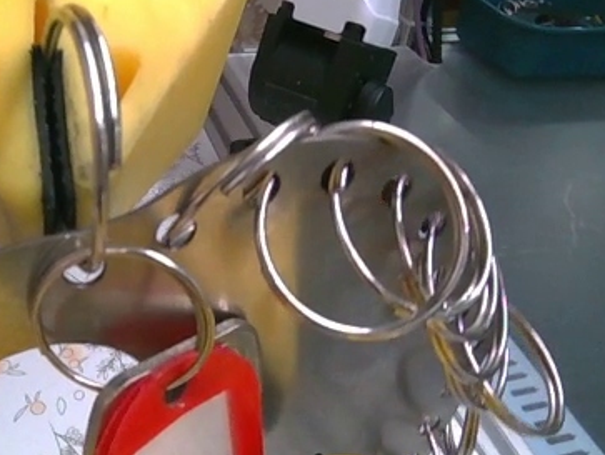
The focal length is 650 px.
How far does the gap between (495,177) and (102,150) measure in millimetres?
565

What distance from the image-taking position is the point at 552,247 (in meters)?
0.520

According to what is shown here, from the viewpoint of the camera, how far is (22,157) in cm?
5.9

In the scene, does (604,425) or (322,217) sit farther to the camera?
(604,425)

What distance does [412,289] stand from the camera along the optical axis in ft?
0.358

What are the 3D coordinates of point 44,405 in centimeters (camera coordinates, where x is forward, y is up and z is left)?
(33.3, -9.6, 13.9)

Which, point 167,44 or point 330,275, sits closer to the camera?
point 167,44

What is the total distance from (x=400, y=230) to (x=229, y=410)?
42 millimetres

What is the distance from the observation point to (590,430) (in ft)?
1.262

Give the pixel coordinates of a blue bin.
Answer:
[574, 24]

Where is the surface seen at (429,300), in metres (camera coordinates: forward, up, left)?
(0.108, -0.012, -0.020)

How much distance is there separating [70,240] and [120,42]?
0.021m

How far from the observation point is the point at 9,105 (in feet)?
0.194

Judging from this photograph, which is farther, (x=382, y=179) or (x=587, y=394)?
(x=587, y=394)

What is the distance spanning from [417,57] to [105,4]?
75.2 centimetres

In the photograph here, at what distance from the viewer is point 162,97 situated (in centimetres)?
6.7

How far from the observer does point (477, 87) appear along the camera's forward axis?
0.735m

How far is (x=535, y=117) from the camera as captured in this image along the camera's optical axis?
69.8 centimetres
